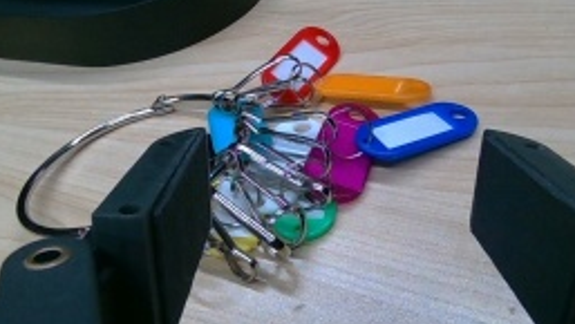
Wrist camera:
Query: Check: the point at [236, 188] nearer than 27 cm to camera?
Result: Yes
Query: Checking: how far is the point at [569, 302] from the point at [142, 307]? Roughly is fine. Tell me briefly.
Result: Estimated: 6 cm.
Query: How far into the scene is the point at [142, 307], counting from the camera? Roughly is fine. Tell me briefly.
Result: About 7 cm from the camera.
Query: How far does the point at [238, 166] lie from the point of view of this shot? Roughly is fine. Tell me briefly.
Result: Roughly 16 cm from the viewpoint.
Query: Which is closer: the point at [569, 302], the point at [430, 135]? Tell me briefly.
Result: The point at [569, 302] is nearer the lens.
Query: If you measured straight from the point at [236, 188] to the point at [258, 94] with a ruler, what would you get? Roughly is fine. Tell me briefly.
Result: They're about 5 cm apart.
